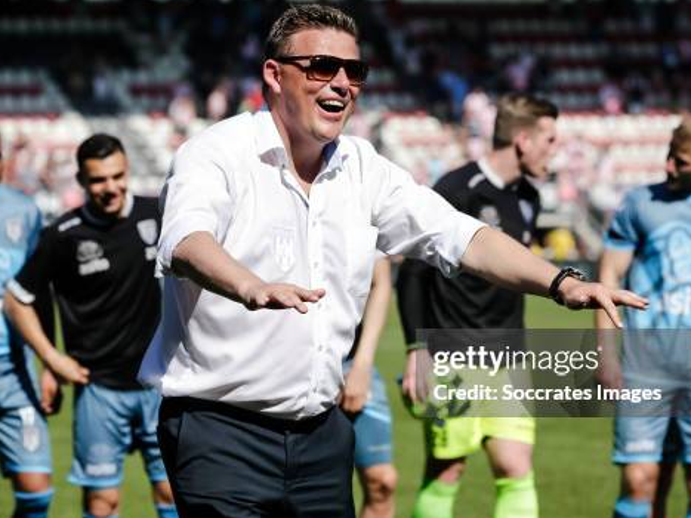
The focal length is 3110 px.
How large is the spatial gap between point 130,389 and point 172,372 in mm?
5362

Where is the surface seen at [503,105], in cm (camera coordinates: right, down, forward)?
(72, -70, 1419)

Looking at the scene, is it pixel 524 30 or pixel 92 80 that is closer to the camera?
pixel 92 80

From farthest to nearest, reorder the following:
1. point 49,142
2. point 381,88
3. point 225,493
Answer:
1. point 381,88
2. point 49,142
3. point 225,493

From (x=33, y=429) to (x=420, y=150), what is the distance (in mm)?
47795

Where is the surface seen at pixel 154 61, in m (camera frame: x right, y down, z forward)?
(-4.26, -4.41, 69.57)

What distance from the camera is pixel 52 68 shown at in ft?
222

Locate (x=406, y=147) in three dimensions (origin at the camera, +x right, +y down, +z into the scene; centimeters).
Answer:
(121, -222, 6192)

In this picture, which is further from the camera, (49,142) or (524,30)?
(524,30)

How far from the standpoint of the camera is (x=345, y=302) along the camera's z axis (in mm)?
8648

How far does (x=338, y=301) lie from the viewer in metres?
8.60

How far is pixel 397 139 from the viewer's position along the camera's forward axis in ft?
205

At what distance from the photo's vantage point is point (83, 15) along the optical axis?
74066 mm

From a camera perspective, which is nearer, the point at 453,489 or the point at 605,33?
the point at 453,489

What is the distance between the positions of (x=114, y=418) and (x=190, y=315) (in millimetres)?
5503

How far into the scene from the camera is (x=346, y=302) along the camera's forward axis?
8656 millimetres

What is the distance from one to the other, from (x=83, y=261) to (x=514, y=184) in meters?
2.00

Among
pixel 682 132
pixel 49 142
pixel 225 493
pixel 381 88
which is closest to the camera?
pixel 225 493

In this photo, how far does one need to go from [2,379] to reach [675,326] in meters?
3.05

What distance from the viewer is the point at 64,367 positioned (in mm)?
13338

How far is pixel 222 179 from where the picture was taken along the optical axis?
822cm

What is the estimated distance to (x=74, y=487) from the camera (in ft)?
67.5

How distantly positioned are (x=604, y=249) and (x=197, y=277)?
6949mm
